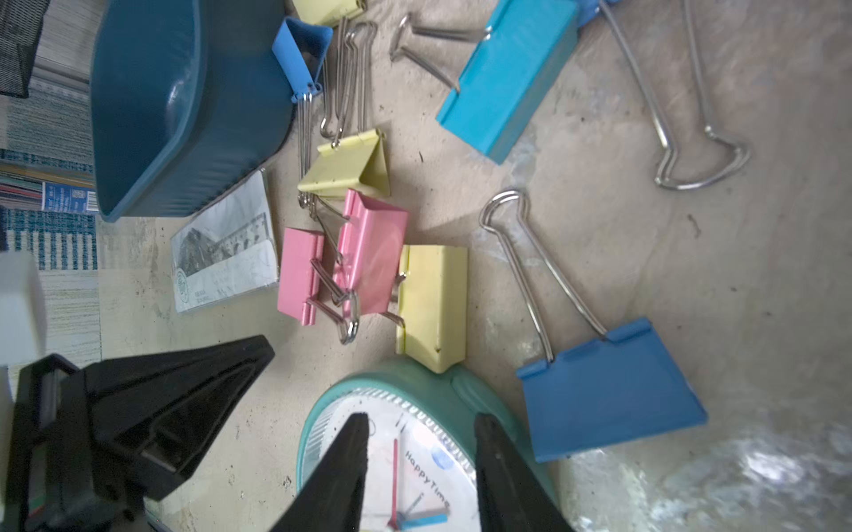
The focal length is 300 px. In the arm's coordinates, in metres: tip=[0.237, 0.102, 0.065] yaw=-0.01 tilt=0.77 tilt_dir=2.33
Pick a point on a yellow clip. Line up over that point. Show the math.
Yellow clip: at (433, 304)
Where the gripper would land: (466, 402)
Offset right in the image: about -0.015 m
Offset up in the image: about 0.036 m
Image right, in the arm's axes = (cos(yaw), sin(yaw)) = (cos(-0.01), sin(-0.01)) = (1.000, -0.010)
Image up, in the arm's axes = (-sin(yaw), cos(yaw)) = (0.010, 1.000)
Move = offset right * image right + offset up * image up = -0.015 * (1.000, -0.010) + 0.036 * (0.010, 1.000) = (-0.015, 0.036) m
Goal = tip + move = (0.237, 0.102) + (-0.015, 0.036) = (0.222, 0.138) m
Length of the move = sqrt((-0.015)^2 + 0.036^2) = 0.039 m
Lined up to begin with (within 0.02 m)? 0.039 >= 0.02, so no
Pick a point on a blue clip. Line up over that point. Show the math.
Blue clip: at (609, 391)
Where the gripper would land: (466, 402)
Offset right in the image: about 0.050 m
Offset up in the image: about 0.011 m
Image right, in the arm's axes = (cos(yaw), sin(yaw)) = (cos(-0.01), sin(-0.01)) = (1.000, -0.010)
Image up, in the arm's axes = (-sin(yaw), cos(yaw)) = (0.010, 1.000)
Move = offset right * image right + offset up * image up = 0.050 * (1.000, -0.010) + 0.011 * (0.010, 1.000) = (0.050, 0.010) m
Goal = tip + move = (0.237, 0.102) + (0.050, 0.010) = (0.287, 0.112) m
Length of the move = sqrt(0.050^2 + 0.010^2) = 0.051 m
Lined up to begin with (within 0.02 m)? 0.051 >= 0.02, so no
